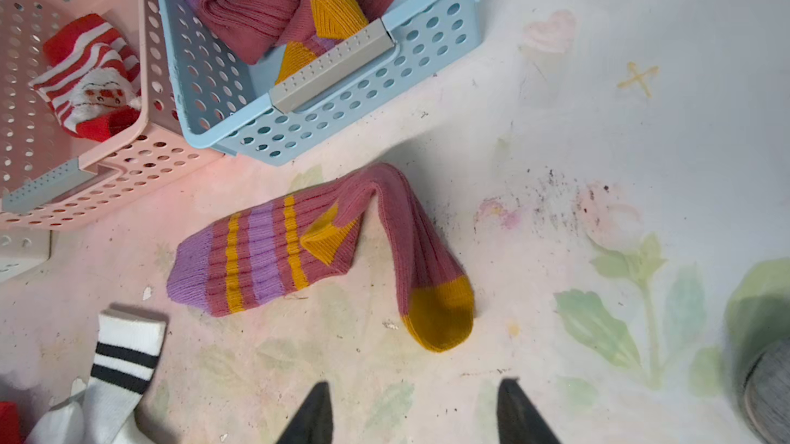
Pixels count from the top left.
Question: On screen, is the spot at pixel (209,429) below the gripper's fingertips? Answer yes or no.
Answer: Yes.

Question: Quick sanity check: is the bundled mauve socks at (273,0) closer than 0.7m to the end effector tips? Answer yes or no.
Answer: Yes.

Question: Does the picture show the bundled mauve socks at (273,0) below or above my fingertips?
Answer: Above.

